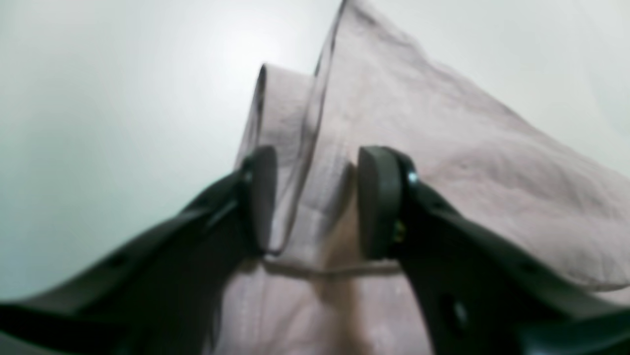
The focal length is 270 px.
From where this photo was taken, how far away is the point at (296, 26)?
approx. 0.135 m
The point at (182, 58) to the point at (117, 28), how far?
approx. 0.026 m
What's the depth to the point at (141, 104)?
approx. 0.107 m
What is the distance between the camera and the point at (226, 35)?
approx. 0.122 m
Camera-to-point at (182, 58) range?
approx. 0.114 m
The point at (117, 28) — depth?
approx. 0.106 m
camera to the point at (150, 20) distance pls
approx. 0.111 m
